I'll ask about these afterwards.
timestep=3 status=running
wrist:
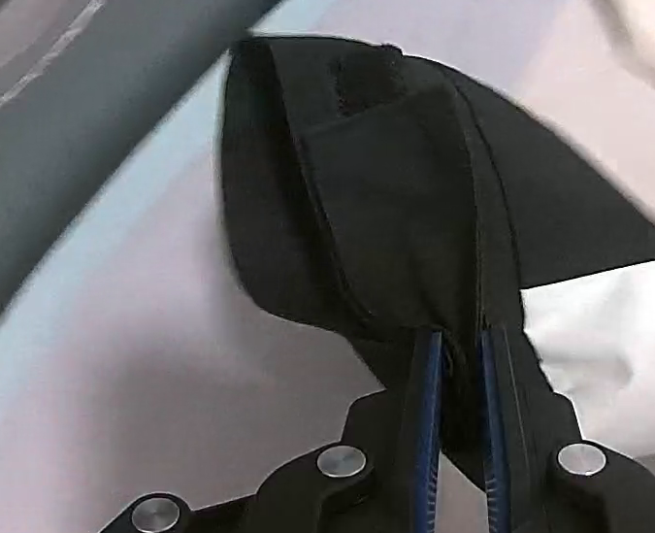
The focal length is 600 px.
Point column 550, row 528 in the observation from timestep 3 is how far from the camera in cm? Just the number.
6.5
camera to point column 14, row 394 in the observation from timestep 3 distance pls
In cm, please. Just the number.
24.5
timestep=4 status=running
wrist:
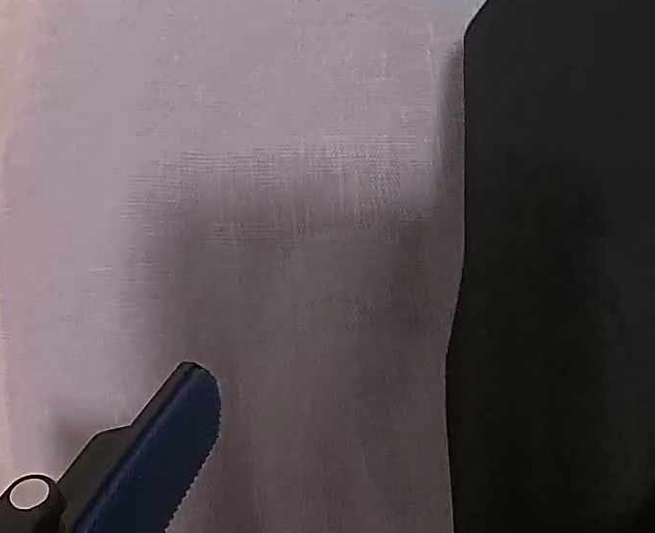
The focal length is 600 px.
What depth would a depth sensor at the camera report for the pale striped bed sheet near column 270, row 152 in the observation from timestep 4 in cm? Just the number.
15.6
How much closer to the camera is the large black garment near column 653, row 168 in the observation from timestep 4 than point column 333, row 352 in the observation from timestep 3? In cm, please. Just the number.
15.7
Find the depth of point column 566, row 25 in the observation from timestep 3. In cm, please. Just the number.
34.8
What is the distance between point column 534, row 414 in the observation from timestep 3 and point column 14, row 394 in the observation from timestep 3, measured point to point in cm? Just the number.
24.3
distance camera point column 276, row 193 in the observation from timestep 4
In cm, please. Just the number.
15.4
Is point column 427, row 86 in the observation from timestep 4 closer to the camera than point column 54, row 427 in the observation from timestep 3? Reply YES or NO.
YES
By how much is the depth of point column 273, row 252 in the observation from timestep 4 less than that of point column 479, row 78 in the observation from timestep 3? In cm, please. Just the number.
17.6
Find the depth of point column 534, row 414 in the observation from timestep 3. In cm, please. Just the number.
8.4
